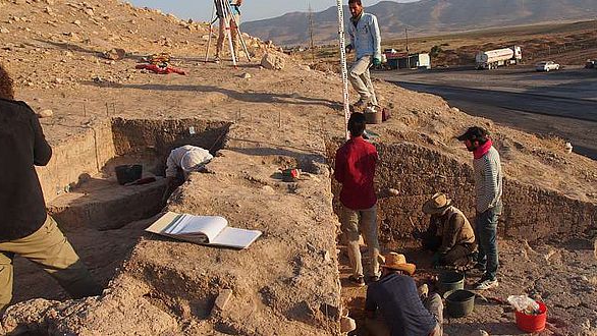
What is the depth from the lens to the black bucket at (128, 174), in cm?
738.7
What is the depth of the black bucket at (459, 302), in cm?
548.8
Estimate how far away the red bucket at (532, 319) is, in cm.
523.8
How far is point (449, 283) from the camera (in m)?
5.914
